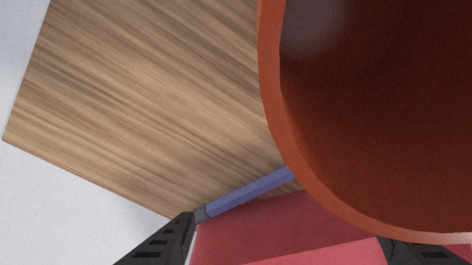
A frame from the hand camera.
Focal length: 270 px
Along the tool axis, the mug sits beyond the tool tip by two centimetres.
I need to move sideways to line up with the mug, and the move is five centimetres to the right.
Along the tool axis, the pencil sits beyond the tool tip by four centimetres.
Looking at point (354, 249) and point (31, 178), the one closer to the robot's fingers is point (354, 249).
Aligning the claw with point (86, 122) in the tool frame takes eleven centimetres to the left and three centimetres up.
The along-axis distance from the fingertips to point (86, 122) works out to five centimetres.
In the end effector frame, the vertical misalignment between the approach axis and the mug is six centimetres up.
